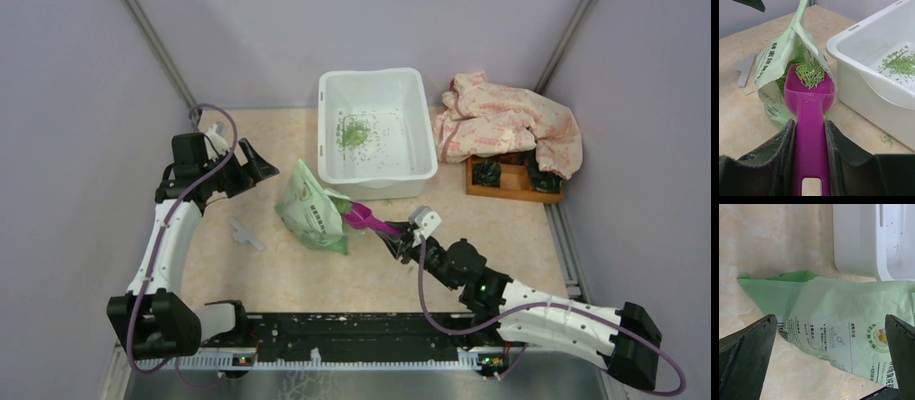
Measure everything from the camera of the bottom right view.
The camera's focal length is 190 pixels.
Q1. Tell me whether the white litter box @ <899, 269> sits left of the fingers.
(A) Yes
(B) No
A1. (B)

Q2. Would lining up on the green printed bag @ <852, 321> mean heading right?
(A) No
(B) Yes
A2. (B)

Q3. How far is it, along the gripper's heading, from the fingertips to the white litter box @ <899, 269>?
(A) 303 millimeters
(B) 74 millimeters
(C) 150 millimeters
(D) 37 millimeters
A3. (A)

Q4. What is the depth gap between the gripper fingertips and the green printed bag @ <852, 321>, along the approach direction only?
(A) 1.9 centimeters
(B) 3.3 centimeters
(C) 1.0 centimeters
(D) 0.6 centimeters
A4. (B)

